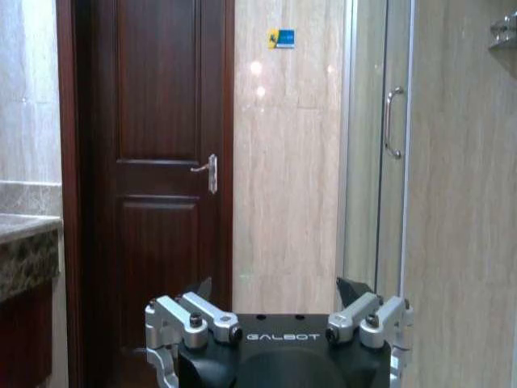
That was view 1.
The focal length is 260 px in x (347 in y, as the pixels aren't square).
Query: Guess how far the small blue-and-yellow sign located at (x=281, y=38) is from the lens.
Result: 1.25 meters
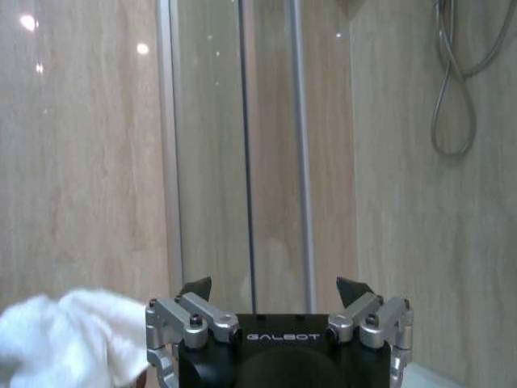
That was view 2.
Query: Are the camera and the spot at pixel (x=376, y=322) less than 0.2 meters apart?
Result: yes
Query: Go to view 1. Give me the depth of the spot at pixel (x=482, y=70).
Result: 1.24 meters
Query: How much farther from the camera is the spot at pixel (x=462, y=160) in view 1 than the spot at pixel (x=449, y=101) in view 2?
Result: 0.34 meters
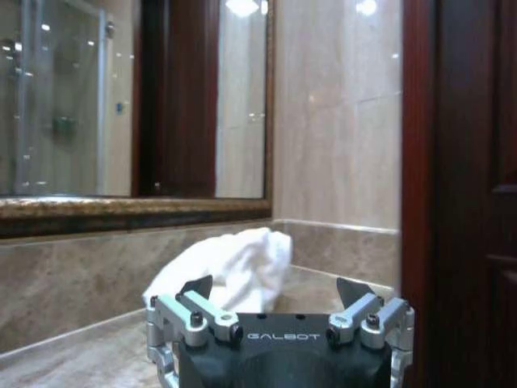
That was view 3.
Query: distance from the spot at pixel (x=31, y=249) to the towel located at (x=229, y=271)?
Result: 0.31 meters
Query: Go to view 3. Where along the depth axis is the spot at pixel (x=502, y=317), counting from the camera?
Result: 0.66 meters
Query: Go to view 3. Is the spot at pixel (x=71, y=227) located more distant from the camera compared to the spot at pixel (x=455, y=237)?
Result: no
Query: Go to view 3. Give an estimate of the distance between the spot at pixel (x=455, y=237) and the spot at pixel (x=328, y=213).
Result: 0.35 meters
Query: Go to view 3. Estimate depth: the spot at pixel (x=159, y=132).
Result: 1.58 meters
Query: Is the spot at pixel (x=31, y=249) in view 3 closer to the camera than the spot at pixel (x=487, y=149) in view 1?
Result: yes
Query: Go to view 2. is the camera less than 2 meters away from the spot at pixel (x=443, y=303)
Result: yes
